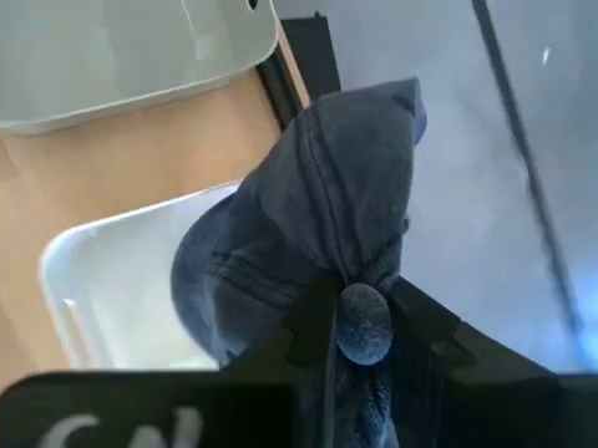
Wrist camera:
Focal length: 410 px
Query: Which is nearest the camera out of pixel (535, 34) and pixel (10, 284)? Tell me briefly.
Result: Closer: pixel (10, 284)
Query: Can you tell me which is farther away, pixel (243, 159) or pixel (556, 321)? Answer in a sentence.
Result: It would be pixel (556, 321).
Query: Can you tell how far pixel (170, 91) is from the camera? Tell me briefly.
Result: Estimated at 26.5 centimeters.
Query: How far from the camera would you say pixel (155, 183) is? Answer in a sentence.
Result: That's 31.3 centimeters.
